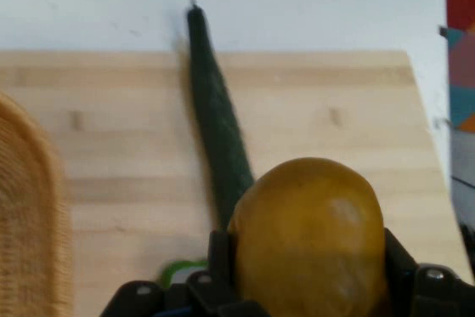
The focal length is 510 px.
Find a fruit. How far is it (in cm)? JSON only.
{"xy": [308, 229], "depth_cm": 15.4}
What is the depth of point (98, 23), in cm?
53.8
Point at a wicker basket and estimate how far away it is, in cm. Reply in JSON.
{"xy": [2, 308], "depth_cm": 39.1}
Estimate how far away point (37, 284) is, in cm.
39.4
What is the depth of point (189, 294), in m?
0.134
